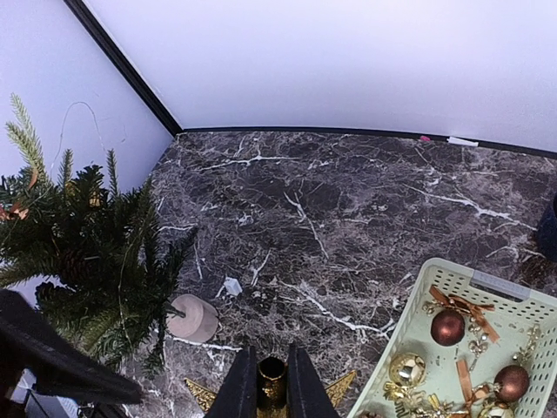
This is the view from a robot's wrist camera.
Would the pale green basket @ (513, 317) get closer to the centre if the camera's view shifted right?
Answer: Yes
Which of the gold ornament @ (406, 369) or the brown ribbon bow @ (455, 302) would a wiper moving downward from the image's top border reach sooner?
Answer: The brown ribbon bow
